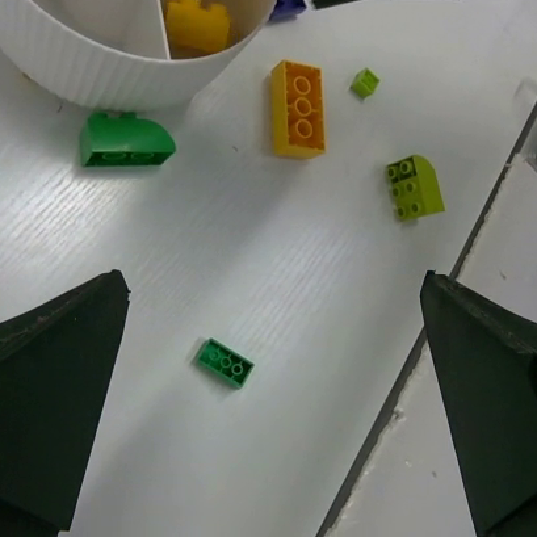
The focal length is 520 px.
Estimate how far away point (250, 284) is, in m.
0.338
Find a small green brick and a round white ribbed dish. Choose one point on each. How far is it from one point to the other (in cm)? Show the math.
Small green brick: at (218, 359), depth ~ 31.1 cm
Round white ribbed dish: at (25, 32), depth ~ 22.9 cm
Difference across the image ~ 18.4 cm
Depth difference = 31.1 - 22.9 = 8.2 cm
Straight-line distance = sqrt(difference across the image**2 + depth difference**2) = sqrt(18.4**2 + 8.2**2) = 20.1 cm
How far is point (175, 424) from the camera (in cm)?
29.8
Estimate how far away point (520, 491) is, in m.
0.087
